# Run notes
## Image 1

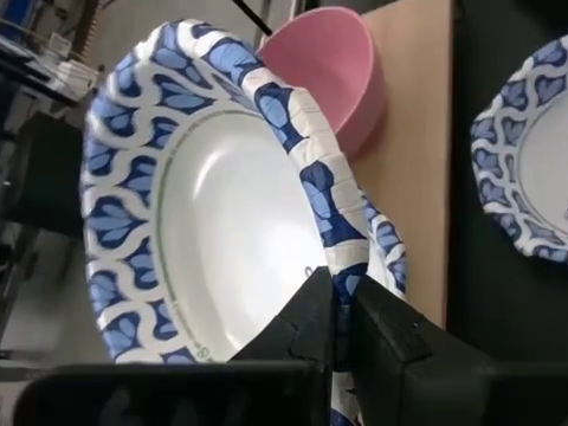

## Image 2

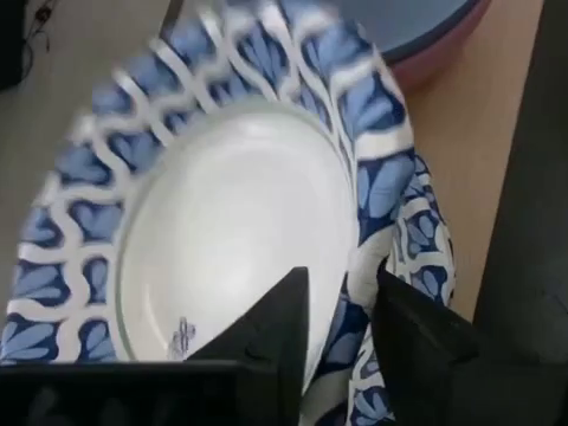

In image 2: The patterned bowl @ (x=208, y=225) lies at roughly 6.6 inches from the camera.
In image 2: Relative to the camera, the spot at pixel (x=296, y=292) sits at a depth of 3.4 inches.
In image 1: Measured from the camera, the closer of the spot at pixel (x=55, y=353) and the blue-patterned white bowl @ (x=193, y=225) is the blue-patterned white bowl @ (x=193, y=225).
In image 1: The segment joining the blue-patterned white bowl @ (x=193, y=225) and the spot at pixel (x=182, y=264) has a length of 0.8 inches.
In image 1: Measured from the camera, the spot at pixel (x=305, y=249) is 6.1 inches away.
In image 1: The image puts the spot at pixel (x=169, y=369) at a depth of 1.4 inches.
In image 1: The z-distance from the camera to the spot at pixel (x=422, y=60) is 13.2 inches.
